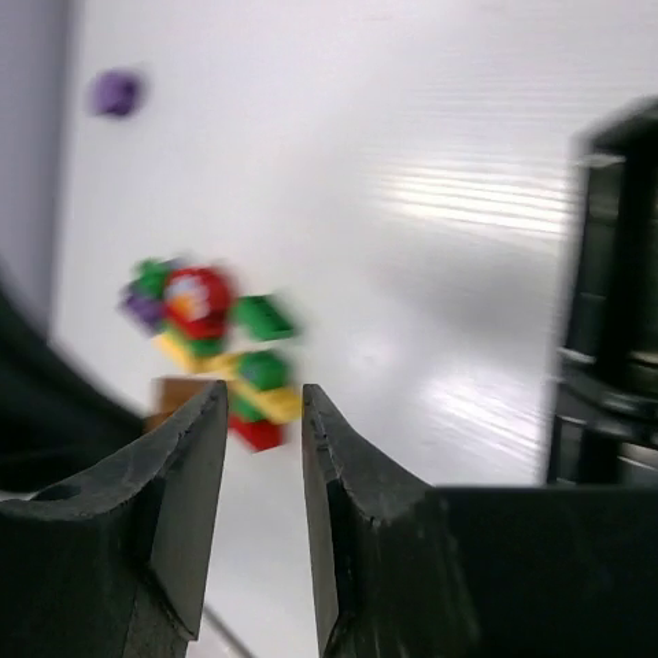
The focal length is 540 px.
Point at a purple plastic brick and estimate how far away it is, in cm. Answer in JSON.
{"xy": [117, 92], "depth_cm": 56.8}
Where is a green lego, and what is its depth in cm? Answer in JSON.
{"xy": [258, 311], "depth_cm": 43.2}
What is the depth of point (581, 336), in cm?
25.0
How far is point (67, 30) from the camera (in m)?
0.729
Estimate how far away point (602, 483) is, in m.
0.272
